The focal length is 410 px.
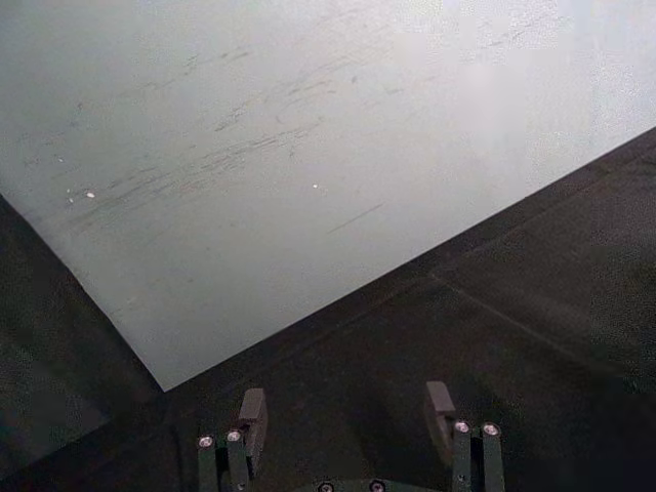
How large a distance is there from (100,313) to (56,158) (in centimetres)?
23.3

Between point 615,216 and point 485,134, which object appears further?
point 485,134

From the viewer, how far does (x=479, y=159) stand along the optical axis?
0.804 metres

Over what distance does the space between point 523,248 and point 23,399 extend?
62.6cm

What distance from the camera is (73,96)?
0.547m

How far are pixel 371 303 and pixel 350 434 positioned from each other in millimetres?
144

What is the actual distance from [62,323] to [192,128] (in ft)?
1.096

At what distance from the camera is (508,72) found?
0.769 meters

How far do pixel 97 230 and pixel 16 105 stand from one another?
191 millimetres

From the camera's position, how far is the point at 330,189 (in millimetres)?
714

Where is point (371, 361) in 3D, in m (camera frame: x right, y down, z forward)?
(0.035, 0.102, 0.339)

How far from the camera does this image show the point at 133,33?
0.549 meters

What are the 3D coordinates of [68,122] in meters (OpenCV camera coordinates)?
(-0.362, -0.163, 0.553)

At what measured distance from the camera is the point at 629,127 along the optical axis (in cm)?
92.5

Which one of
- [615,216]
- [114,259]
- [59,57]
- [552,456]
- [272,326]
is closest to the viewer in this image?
[552,456]

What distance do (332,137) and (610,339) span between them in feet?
1.679

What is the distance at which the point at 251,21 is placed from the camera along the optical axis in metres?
0.594

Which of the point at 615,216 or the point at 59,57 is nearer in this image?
the point at 615,216

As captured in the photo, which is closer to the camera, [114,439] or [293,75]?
[114,439]

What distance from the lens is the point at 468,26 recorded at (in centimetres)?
71.4

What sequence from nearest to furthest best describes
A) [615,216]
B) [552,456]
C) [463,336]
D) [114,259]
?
1. [552,456]
2. [463,336]
3. [615,216]
4. [114,259]

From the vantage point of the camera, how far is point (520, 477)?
0.742 ft

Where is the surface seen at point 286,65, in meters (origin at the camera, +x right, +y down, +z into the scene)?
(-0.068, -0.273, 0.629)
